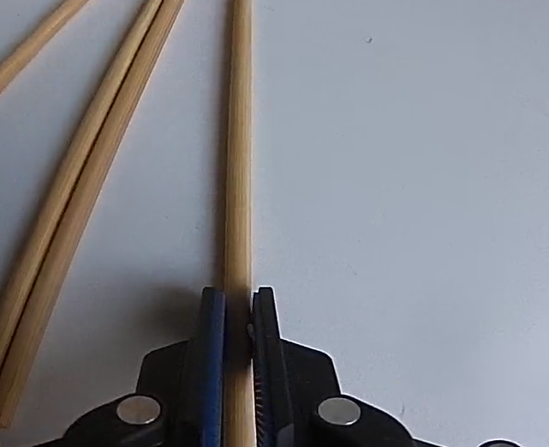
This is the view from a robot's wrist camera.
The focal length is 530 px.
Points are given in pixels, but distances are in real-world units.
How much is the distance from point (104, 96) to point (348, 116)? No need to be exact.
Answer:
8 cm.
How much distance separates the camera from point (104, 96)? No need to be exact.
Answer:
15 cm.
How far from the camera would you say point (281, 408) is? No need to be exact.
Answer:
8 cm.
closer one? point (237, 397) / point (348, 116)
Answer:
Point (237, 397).
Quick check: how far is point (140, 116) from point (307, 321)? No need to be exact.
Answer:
8 cm.
